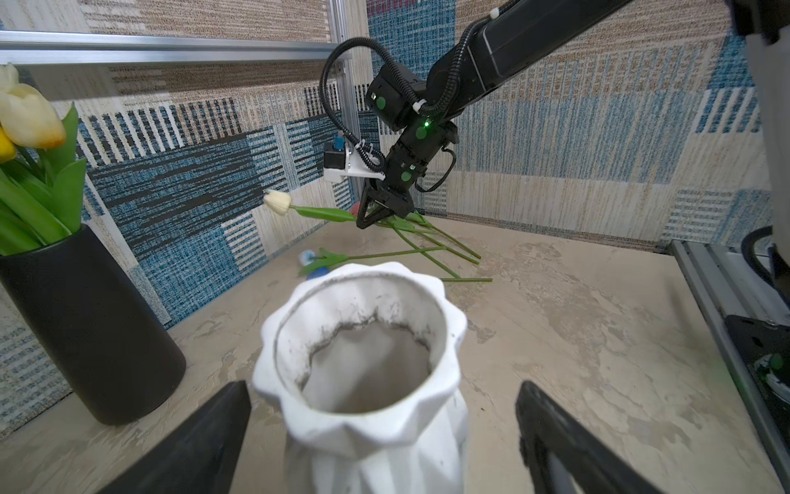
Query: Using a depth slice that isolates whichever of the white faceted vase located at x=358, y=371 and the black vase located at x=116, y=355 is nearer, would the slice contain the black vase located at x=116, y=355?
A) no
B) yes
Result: A
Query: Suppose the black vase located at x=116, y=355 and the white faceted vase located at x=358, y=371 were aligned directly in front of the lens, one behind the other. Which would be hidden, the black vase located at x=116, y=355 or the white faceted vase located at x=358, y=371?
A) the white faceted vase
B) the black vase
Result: B
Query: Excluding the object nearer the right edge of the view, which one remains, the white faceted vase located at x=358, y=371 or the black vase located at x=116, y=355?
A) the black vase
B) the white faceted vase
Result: A
